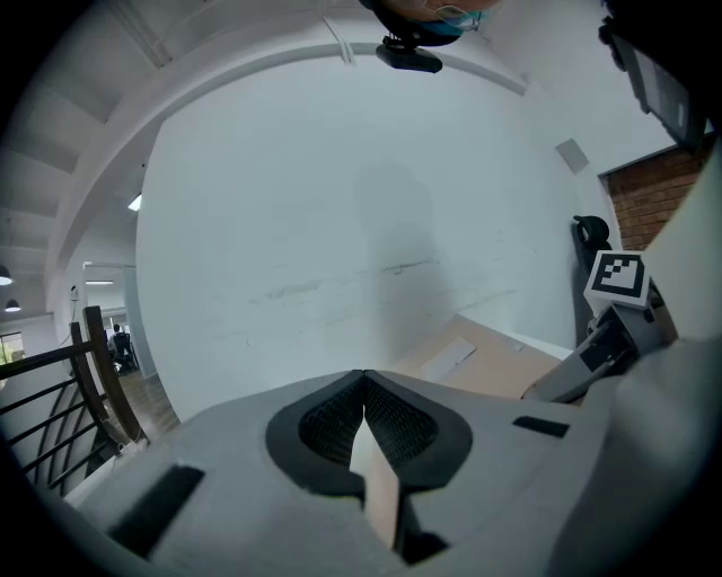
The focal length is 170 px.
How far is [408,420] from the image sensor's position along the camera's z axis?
0.061 metres

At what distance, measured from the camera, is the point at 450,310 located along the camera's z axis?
453mm

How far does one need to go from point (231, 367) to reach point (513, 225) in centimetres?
104.2

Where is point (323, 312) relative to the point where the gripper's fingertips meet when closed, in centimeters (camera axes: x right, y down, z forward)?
(-10.6, 1.2, 31.7)

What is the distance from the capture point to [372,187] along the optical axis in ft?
1.413

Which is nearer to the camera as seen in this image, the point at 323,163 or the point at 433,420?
the point at 433,420

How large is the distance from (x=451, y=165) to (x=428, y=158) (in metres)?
0.086

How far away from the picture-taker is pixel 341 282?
0.429m

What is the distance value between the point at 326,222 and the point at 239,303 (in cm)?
32.5

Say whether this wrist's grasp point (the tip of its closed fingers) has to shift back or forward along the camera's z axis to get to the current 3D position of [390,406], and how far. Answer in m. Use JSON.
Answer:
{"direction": "back", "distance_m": 0.039}

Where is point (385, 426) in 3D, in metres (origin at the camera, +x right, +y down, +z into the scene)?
(0.012, 0.072, 0.073)

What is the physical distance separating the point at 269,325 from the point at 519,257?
2.743 feet

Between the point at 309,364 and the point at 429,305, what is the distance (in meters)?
0.362

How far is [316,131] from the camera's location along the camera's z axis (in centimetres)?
41.4

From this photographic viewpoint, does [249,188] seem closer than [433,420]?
No

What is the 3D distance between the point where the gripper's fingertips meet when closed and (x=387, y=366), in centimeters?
37.5

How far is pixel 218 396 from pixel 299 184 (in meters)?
0.714

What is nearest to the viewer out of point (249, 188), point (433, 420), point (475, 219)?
point (433, 420)

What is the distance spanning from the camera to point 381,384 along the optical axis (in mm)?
79

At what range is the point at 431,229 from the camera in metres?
0.444

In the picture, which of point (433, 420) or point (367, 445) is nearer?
point (433, 420)

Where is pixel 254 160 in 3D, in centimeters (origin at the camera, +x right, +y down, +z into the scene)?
(-33.0, -39.3, 40.2)

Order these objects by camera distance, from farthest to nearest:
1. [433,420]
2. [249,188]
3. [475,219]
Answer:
[475,219] → [249,188] → [433,420]

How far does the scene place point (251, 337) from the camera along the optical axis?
1.355 feet

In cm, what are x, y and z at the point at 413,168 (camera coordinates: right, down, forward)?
(15.6, -35.7, 43.8)

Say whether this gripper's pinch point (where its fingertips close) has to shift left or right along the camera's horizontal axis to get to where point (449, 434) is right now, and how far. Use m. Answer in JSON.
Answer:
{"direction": "right", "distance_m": 0.023}

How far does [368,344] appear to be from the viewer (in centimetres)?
43.7
